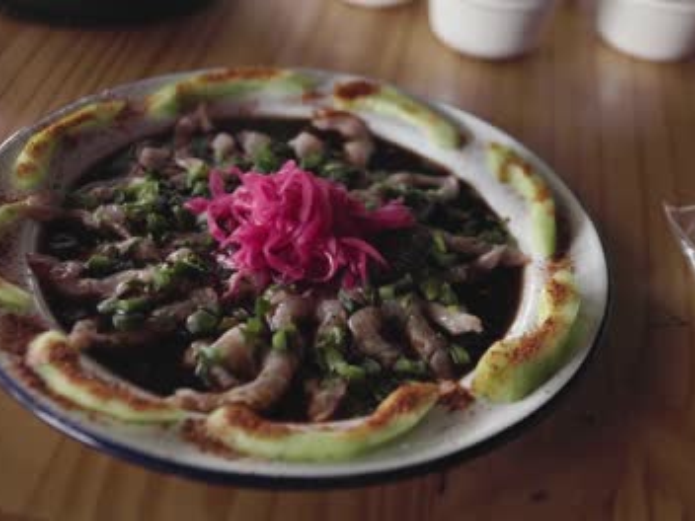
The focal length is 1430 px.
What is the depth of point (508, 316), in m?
0.611
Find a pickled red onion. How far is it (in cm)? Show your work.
Pixel: (295, 227)
Opposite edges: (188, 208), (409, 225)
Size in the image = √((409 − 188)² + (225 − 208)²) = 222 px
Physical size ≈ 9.5 cm
Depth = focal length × physical size / size in the image = 1430 × 9.5 / 222 = 61.2 cm
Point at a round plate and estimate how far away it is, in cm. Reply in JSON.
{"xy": [283, 474], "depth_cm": 51.5}
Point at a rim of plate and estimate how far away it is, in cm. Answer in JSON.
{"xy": [251, 476], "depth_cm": 51.3}
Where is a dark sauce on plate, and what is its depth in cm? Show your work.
Pixel: (168, 352)
Opposite edges: (46, 293), (520, 269)
Size in the image = √((520 − 46)² + (293 − 269)²) = 475 px
Physical size ≈ 20.5 cm
Depth = focal length × physical size / size in the image = 1430 × 20.5 / 475 = 61.7 cm
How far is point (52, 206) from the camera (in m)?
0.621
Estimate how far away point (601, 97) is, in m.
0.805
